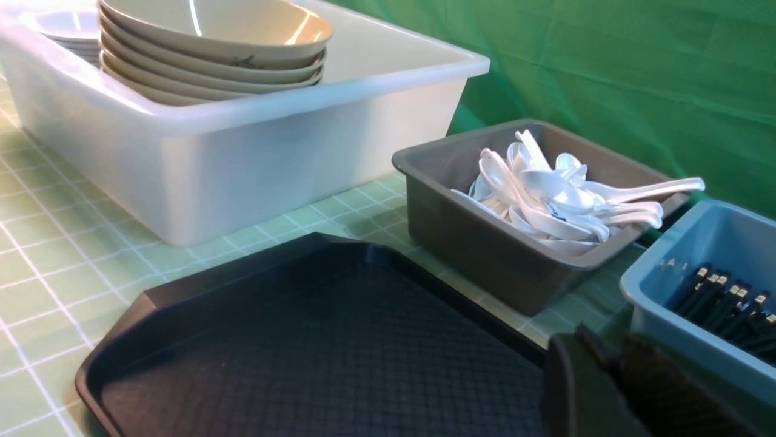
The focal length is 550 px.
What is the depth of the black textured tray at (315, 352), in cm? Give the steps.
Physical size: about 31.8 cm
Edges: (106, 335), (523, 335)
Apparent size = 523 - 106 = 417 px
Distance = focal length * physical size / apparent size = 550 * 31.8 / 417 = 41.9 cm
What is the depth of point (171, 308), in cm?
39.5
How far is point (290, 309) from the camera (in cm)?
46.4
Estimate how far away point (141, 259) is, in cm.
48.1
